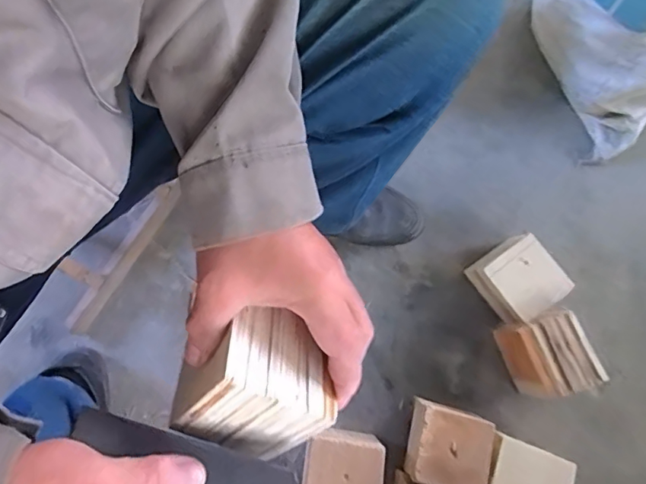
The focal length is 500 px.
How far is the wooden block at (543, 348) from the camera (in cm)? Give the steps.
Edges: (545, 313), (577, 394)
True span ~ 11.9 cm
Span in pixels = sqrt((577 - 545)**2 + (394 - 313)**2) = 87 px
Depth = focal length * true span / span in pixels = 500 * 11.9 / 87 = 68.4 cm
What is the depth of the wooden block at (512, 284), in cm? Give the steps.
Edges: (493, 248), (546, 312)
True span ~ 12.0 cm
Span in pixels = sqrt((546 - 493)**2 + (312 - 248)**2) = 83 px
Depth = focal length * true span / span in pixels = 500 * 12.0 / 83 = 72.3 cm
